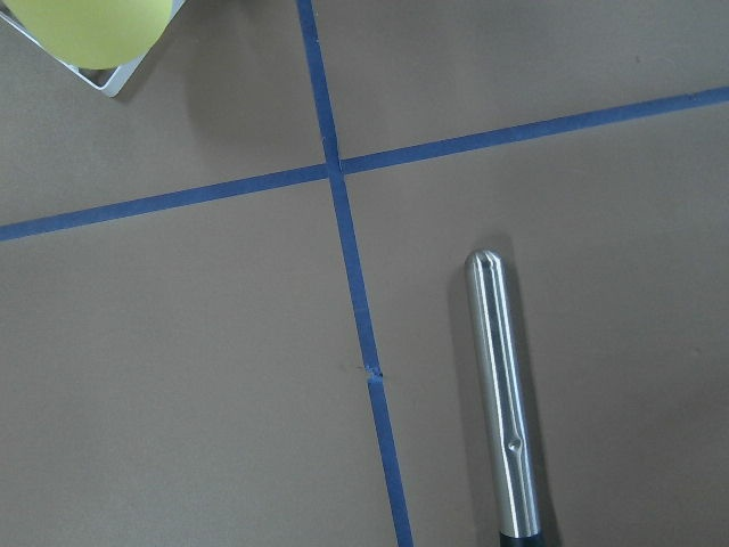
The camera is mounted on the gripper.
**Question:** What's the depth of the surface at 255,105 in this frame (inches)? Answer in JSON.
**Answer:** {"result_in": 13.7}

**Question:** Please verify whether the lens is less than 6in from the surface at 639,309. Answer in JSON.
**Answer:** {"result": false}

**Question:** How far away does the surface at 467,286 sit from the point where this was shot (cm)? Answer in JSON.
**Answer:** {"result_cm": 33.8}

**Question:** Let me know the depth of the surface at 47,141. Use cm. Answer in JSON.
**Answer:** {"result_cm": 35.0}

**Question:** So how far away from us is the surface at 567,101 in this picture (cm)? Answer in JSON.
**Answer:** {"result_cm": 34.2}

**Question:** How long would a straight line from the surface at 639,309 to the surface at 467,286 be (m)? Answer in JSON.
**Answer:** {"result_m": 0.112}

